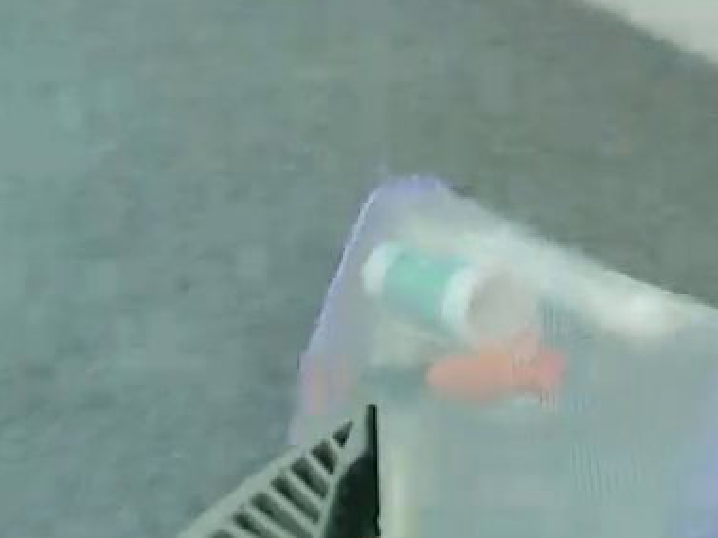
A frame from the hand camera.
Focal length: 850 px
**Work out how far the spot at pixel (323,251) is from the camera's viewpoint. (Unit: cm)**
34.5

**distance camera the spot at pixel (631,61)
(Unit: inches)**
17.0

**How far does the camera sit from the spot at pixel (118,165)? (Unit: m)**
0.336

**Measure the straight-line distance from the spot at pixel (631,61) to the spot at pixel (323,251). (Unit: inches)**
8.0

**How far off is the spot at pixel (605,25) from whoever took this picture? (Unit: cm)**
43.7

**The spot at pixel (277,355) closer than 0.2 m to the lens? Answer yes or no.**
no

